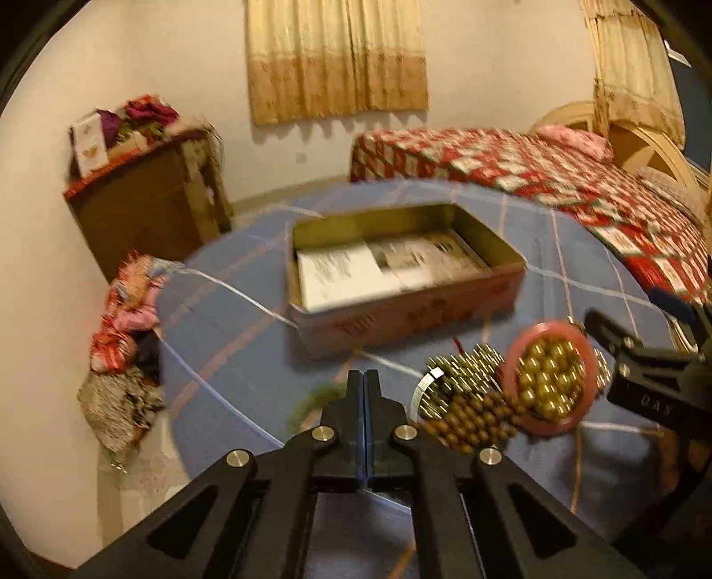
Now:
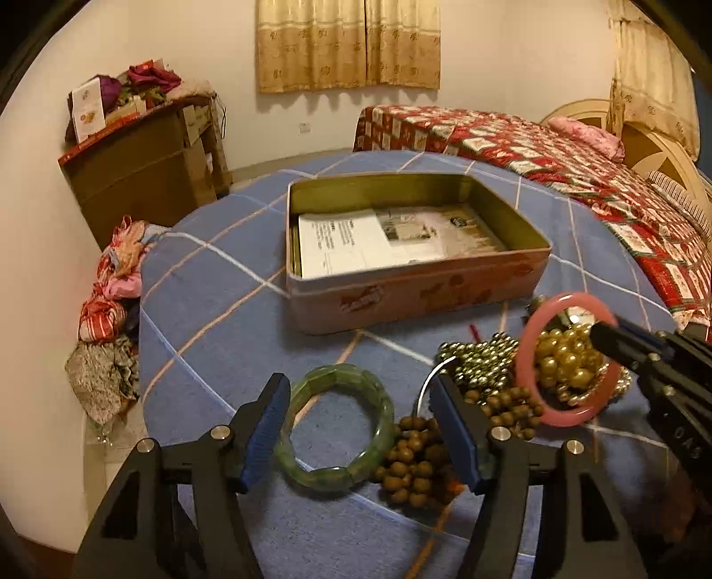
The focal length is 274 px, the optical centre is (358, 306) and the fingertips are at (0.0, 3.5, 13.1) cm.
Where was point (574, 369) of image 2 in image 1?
[553, 373]
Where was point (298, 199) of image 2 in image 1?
[297, 236]
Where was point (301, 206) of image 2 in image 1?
[299, 242]
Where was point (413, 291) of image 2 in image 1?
[402, 314]
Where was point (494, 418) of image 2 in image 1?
[478, 419]
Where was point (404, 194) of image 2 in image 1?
[393, 225]
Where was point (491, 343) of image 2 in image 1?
[474, 353]
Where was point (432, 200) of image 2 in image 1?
[420, 229]
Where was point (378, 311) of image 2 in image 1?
[373, 333]
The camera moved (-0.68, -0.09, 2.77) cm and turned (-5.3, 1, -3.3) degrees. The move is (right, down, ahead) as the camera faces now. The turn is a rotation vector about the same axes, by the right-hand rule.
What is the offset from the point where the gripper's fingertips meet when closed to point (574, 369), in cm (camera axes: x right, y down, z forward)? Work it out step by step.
Match in image 1: (553, 373)
Lens distortion: too large to triangulate
Estimated depth ≈ 11.9 cm
Right of the camera ≈ 12.5 cm
Down from the camera ≈ 3.7 cm
Offset = (right, down, depth) - fingertips = (12.5, 3.7, 11.9) - (0.0, 3.5, 13.1) = (12.5, 0.2, -1.2) cm
Between the fingers? no
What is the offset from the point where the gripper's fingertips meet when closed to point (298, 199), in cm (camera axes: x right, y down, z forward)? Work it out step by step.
Match in image 1: (297, 236)
Lens distortion: small
Corrected for the turn = (297, 236) rotated by (5.3, -1, 3.3) degrees = (295, 204)
Parallax in y = 204 - 199 = 5 px, too small to triangulate
Estimated depth ≈ 25.5 cm
Right of the camera ≈ -6.0 cm
Down from the camera ≈ -10.7 cm
Offset = (right, down, depth) - fingertips = (-6.0, -10.7, 25.5) - (0.0, 3.5, 13.1) = (-6.0, -14.2, 12.4) cm
Between the fingers? no
